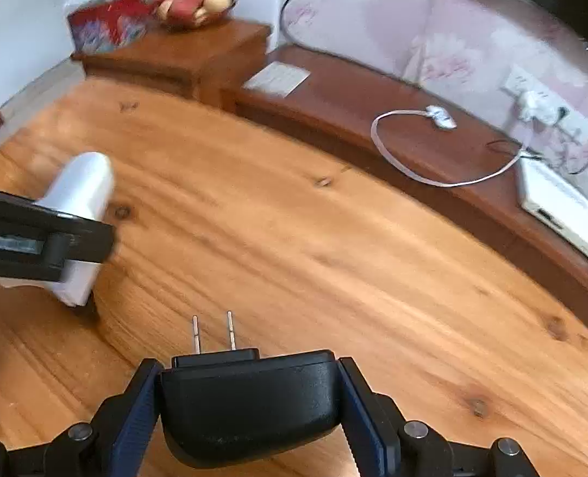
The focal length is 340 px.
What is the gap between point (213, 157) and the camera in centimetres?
24.6

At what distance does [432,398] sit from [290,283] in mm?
108

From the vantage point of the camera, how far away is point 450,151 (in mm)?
781

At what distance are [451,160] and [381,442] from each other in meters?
0.82

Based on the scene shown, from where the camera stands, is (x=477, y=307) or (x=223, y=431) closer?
(x=223, y=431)

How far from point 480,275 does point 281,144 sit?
182 mm

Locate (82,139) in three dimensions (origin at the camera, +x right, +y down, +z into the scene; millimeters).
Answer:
(-184, -96, 248)

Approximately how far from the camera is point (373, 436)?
0.07 metres

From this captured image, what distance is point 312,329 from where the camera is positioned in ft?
0.59

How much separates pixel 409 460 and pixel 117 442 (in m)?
0.07

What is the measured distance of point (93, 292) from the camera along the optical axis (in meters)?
0.17

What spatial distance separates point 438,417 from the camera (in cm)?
15.9

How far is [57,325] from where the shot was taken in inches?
6.18

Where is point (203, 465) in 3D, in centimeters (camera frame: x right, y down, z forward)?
(-2.6, 7.0, 8.4)

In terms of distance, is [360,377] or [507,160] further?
[507,160]

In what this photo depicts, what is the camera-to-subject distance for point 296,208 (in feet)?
0.74

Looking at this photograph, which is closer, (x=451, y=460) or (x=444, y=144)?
(x=451, y=460)

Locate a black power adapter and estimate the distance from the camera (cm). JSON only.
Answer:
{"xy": [250, 404], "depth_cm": 9.1}
